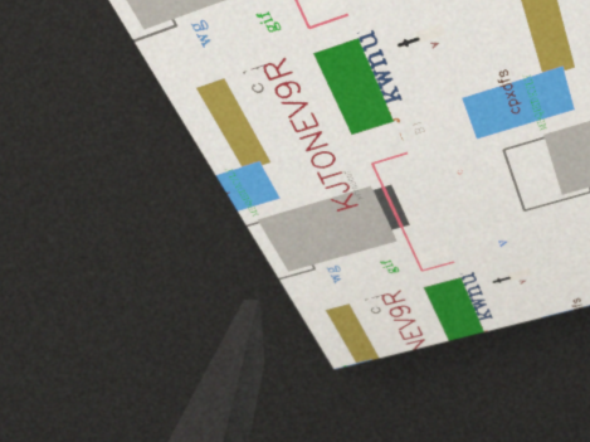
left or right to line up w/ the book? Confirmed: right.
Current distance from fingertips to the point at (518,316)? (Unit: mm) 81mm from the fingertips.
hand lined up w/ the point at (340,306) to within 30mm? Return a boolean. false
From the tips of the fingers, how far forward along the approach axis is the book? (Unit: mm) About 53mm.
